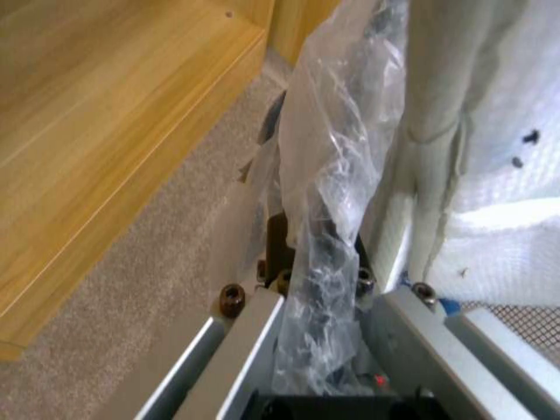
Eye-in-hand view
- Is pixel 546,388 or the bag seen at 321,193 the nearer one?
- pixel 546,388
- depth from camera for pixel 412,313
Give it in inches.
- 3.2 inches
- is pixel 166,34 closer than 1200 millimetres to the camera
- yes
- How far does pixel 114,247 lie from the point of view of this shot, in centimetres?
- 45.9 centimetres
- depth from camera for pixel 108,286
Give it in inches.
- 17.3 inches
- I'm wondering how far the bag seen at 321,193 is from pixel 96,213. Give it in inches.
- 15.3 inches
